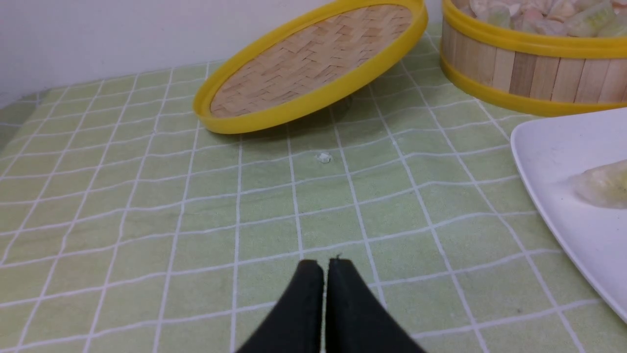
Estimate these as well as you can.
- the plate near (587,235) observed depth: 11.3 in
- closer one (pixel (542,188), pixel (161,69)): pixel (542,188)
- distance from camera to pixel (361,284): 3.9 in
